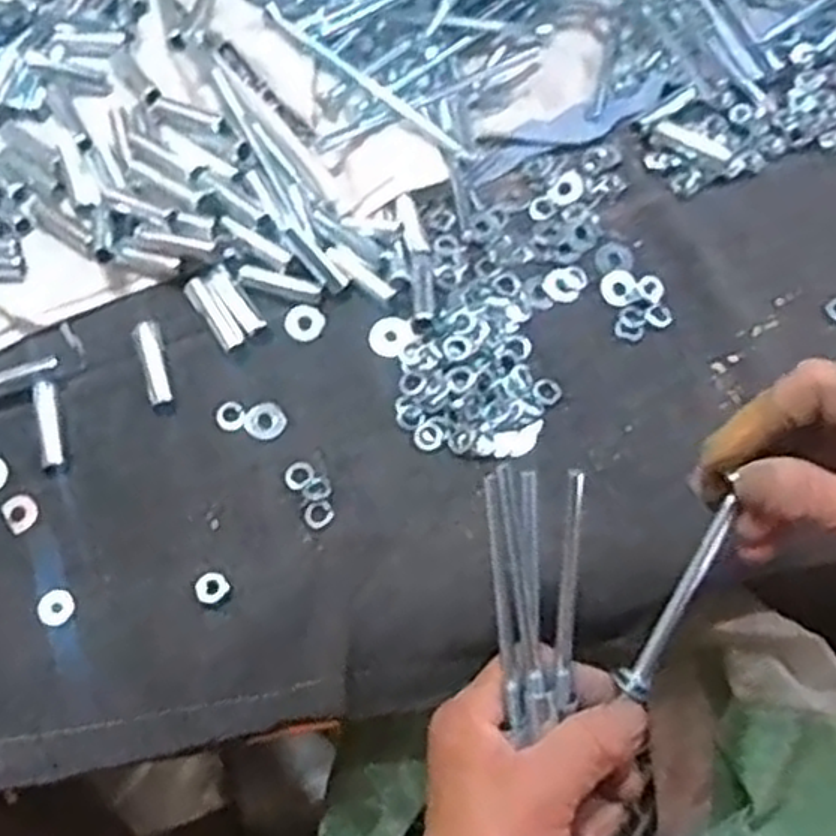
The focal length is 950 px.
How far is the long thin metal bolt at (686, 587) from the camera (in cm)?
36.6
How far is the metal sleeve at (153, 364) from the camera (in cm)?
46.4
